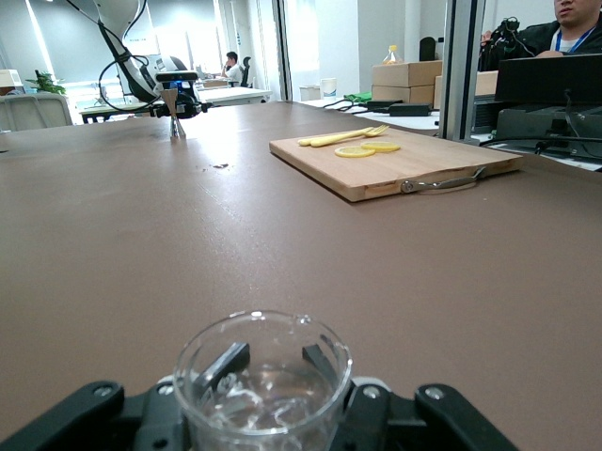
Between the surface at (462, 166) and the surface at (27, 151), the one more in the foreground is the surface at (462, 166).
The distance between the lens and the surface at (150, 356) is 19.5 cm.
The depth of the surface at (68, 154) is 82.2 cm.
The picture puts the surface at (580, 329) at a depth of 18.9 cm.
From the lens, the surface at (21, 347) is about 21.0 cm away.
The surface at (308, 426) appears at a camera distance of 9.5 cm.
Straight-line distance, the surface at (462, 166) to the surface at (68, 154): 82.9 cm.
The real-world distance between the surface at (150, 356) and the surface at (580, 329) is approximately 22.9 cm.
